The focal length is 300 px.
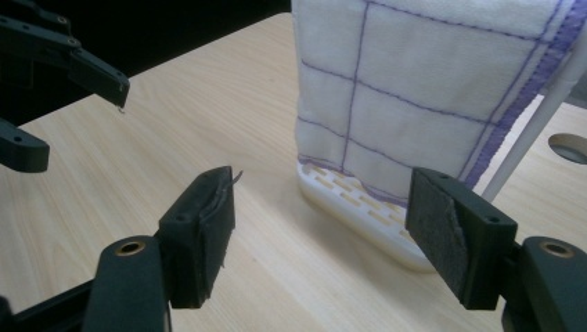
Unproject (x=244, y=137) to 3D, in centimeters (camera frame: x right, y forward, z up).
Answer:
(-6.0, 37.0, 3.5)

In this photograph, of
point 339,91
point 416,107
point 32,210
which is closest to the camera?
point 416,107

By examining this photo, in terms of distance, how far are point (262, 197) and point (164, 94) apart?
254 millimetres

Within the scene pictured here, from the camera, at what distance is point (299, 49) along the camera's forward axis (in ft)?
0.643

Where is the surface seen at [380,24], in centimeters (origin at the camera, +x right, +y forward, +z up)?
(4.5, 15.6, 7.4)

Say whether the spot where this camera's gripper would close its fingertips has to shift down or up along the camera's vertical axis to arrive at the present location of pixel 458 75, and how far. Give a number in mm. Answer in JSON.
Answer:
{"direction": "up", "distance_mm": 51}

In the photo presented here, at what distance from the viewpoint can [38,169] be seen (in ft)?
0.491

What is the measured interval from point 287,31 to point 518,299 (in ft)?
1.900

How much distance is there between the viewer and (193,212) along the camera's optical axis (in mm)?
71

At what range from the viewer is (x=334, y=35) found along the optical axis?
17.5 cm

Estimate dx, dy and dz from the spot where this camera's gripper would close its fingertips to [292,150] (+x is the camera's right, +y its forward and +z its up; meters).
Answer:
(-0.009, 0.237, 0.025)

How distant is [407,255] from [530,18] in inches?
6.83

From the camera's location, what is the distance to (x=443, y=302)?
22.7 cm

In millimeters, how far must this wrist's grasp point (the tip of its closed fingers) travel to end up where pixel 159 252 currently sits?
62

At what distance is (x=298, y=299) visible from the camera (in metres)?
0.236

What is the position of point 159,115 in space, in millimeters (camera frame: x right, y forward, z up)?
(-184, 414, 70)

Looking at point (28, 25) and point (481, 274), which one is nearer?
point (481, 274)

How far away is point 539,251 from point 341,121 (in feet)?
0.518

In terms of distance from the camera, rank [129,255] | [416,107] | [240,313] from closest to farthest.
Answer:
[129,255]
[416,107]
[240,313]

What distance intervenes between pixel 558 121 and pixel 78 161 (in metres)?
0.576

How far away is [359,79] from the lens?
0.183 m

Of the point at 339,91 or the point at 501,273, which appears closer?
the point at 501,273

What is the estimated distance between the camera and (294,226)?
0.281m

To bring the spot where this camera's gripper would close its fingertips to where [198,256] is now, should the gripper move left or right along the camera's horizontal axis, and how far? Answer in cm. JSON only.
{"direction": "left", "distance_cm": 3.1}

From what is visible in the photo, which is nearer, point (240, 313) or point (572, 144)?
point (240, 313)

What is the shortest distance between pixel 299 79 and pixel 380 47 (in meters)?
0.065

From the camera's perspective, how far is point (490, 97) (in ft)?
0.474
